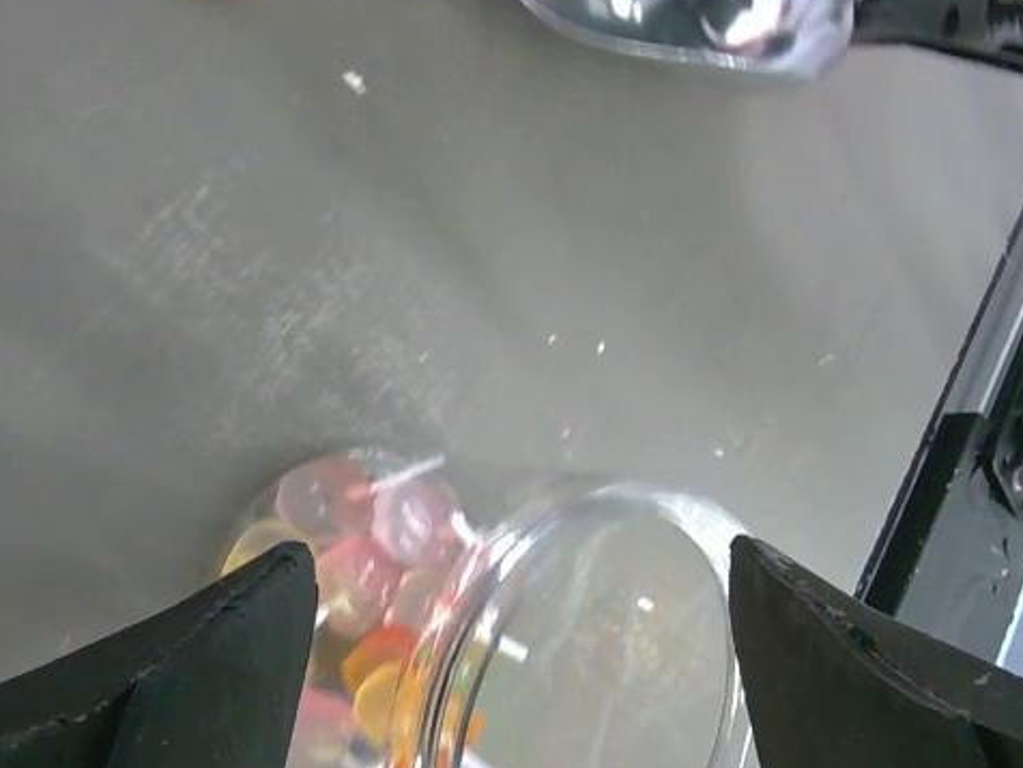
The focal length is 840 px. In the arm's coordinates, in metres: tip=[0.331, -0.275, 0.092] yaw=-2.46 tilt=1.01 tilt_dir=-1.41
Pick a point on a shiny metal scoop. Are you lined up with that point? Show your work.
Shiny metal scoop: at (753, 5)
Going straight down, the gripper lands at: (329, 520)
Error right in the picture ≈ 0.112 m
Error up in the picture ≈ 0.142 m
Picture right, in the arm's axes = (cos(yaw), sin(yaw)) = (cos(-2.46), sin(-2.46)) = (-0.777, -0.630)
Picture up, in the arm's axes = (-sin(yaw), cos(yaw)) = (0.630, -0.777)
Move = error right × picture right + error up × picture up = 0.112 × (-0.777, -0.630) + 0.142 × (0.630, -0.777) = (0.002, -0.181) m
Goal = tip + move = (0.331, -0.275) + (0.002, -0.181) = (0.333, -0.456) m
Distance to move = √(0.002² + (-0.181)²) = 0.181 m
Lined up (within 0.02 m)? 0.181 ≥ 0.02, so no
